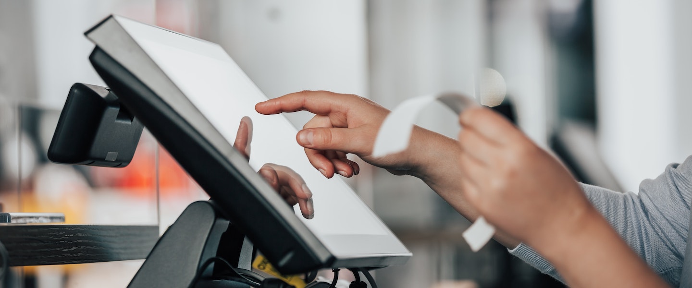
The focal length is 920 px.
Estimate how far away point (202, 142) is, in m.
0.790
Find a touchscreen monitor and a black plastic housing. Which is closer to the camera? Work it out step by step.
Touchscreen monitor: pixel (207, 135), depth ≈ 79.0 cm
Black plastic housing: pixel (94, 130), depth ≈ 93.4 cm
Comparison: 79.0 < 93.4
Answer: touchscreen monitor
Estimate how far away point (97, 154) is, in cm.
95.0
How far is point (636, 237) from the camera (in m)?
1.162
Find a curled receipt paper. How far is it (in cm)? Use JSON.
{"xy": [402, 136], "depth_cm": 73.6}
